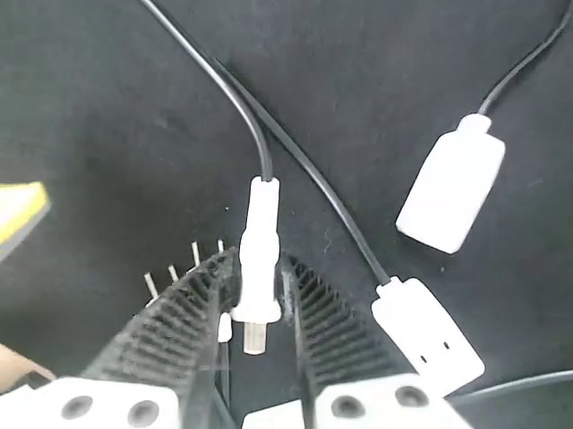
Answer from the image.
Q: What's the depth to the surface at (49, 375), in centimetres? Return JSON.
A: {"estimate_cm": 22.0}
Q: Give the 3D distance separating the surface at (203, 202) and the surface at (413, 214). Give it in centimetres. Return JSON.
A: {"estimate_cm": 9.8}
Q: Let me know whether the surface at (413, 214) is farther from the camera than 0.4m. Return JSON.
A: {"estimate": false}
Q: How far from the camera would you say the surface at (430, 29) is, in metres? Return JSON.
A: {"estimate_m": 0.182}
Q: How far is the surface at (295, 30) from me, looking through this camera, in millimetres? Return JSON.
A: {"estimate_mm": 186}
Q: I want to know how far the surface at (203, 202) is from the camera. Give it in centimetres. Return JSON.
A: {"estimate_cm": 20.0}
